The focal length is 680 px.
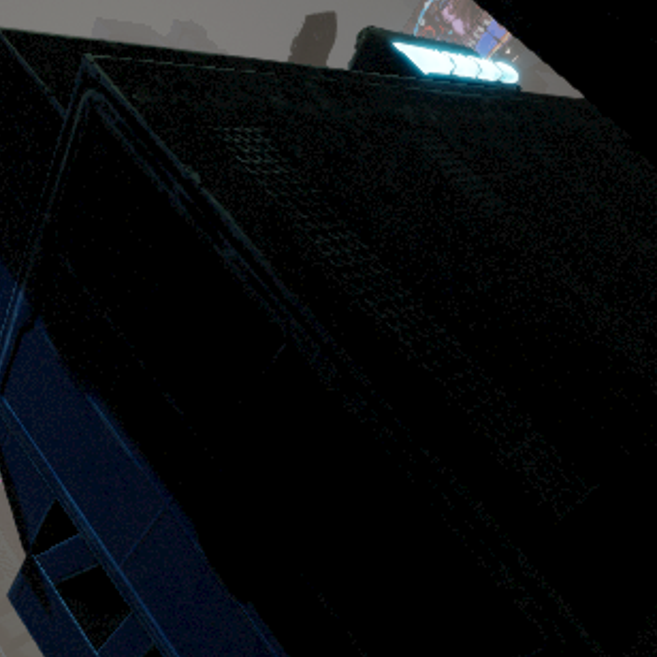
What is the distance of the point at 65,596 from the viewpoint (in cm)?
224

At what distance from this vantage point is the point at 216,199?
4.89 feet

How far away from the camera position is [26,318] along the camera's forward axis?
6.46ft

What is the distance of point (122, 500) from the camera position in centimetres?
186

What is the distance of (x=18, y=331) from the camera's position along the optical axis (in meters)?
2.01

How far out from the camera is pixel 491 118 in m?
3.12

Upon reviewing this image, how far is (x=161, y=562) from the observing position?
5.92ft

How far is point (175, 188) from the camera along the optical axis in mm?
1526
